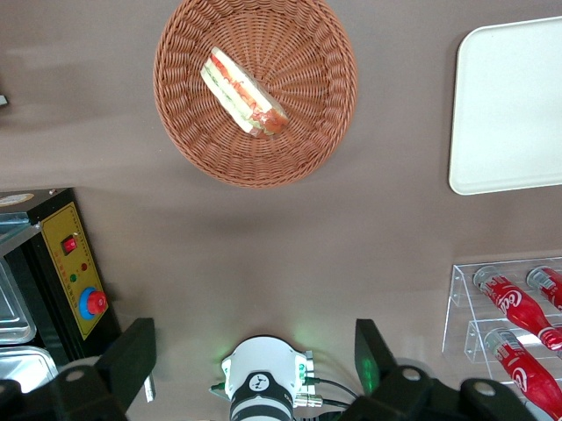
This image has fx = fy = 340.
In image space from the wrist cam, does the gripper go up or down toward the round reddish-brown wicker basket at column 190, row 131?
Up.

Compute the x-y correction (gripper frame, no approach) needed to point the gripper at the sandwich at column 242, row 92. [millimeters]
Left 40 mm, then up 164 mm.

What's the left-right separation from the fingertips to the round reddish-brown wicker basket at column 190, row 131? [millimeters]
Left 132 mm.

